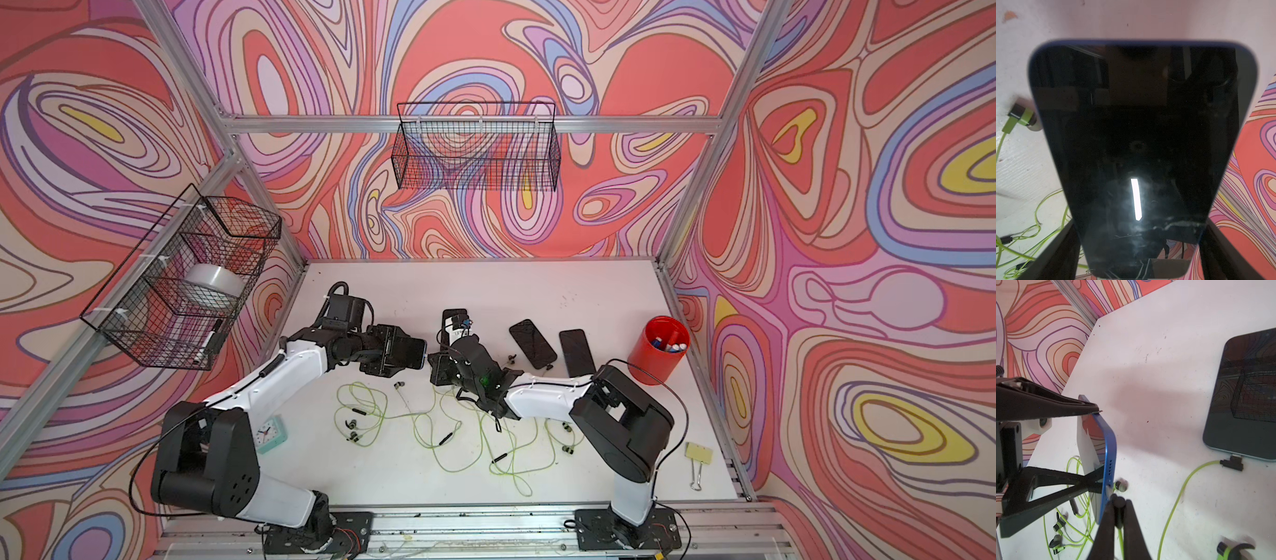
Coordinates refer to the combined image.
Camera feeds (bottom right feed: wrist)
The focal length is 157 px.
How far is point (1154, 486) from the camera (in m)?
0.212
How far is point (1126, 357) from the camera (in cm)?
37.3
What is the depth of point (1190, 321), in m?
0.292
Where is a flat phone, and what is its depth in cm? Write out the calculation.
Location: (1251, 393)
Edge pixels: (1241, 472), (1259, 331)
Size in pixels = √((1259 − 1241)² + (472 − 331)²) = 142 px
Real size ≈ 17.1 cm
Distance from the camera = focal length × real size / size in pixels = 157 × 17.1 / 142 = 18.9 cm
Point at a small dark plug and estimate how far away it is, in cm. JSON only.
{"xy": [1118, 501], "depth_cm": 9.0}
